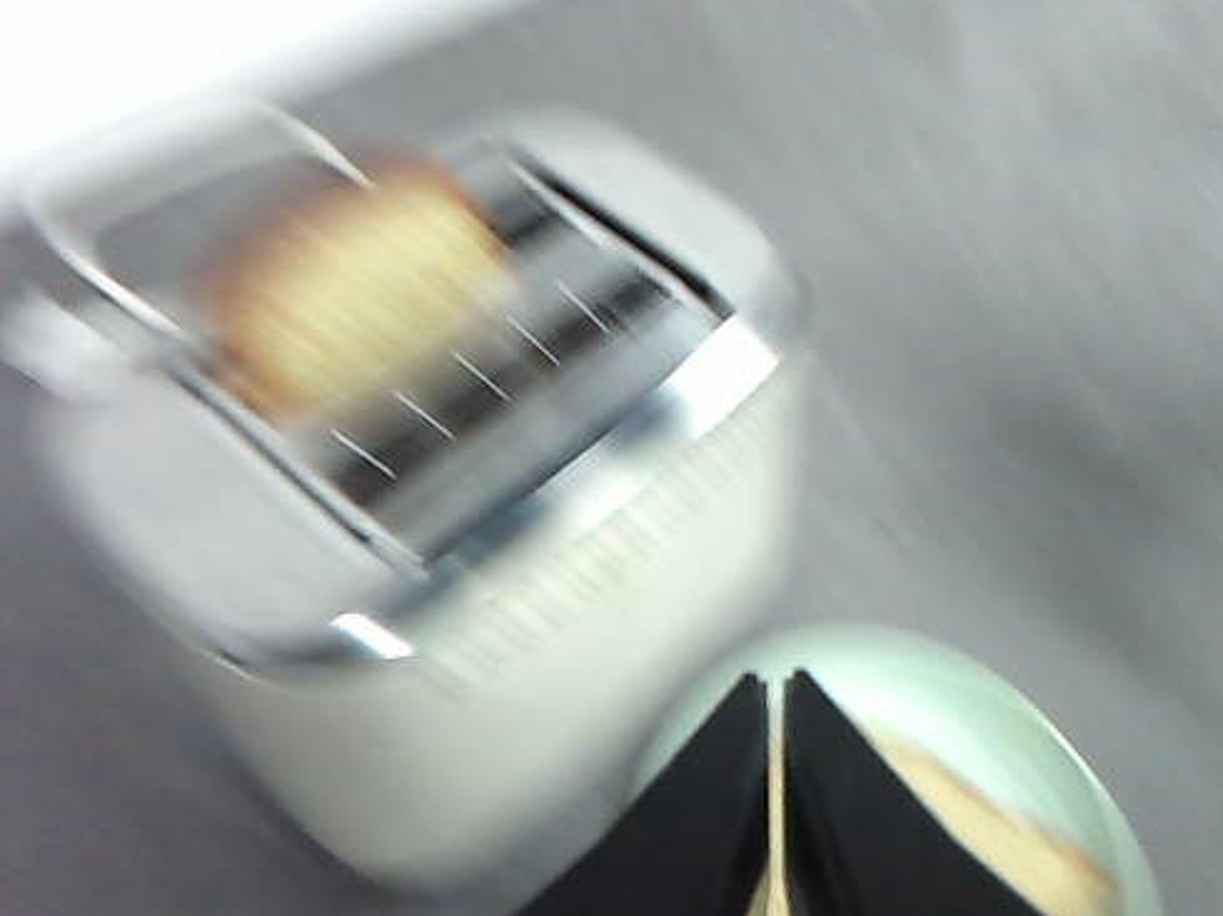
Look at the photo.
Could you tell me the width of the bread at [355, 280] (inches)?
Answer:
About 2.7 in.
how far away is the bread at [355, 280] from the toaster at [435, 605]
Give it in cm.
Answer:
About 12.2 cm.
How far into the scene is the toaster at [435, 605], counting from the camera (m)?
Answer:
About 0.340 m.
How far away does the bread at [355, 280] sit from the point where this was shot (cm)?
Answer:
About 38.8 cm.
